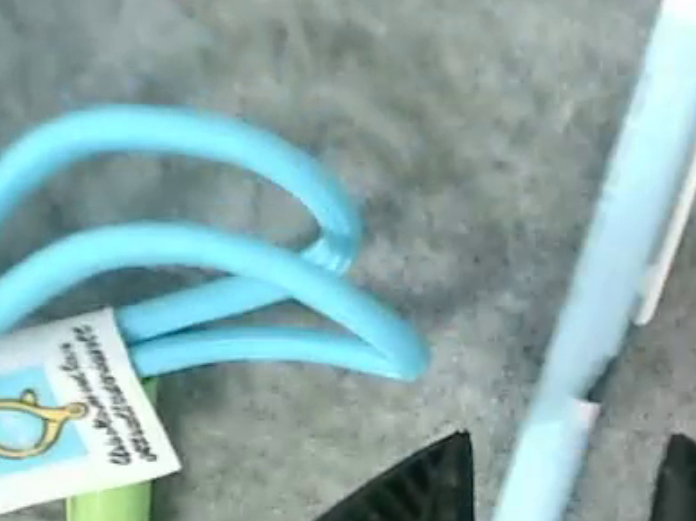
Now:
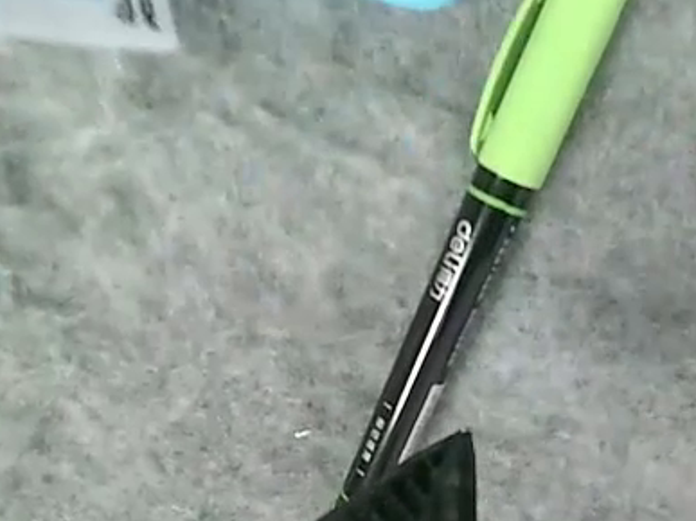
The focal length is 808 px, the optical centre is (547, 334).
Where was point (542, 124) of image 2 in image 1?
out of view
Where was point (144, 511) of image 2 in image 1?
out of view
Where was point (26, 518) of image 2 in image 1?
out of view
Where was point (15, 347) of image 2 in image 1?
out of view
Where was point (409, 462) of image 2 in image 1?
on the gripper
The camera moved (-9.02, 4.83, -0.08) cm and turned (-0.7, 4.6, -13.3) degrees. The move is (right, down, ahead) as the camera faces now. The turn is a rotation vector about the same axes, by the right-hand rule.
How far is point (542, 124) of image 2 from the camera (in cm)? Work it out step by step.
Same point in image 1: out of view, so can't triangulate
Depth by eye: about 13.3 cm
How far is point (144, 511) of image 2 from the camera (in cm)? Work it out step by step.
Same point in image 1: out of view, so can't triangulate
Depth by eye: about 16.9 cm
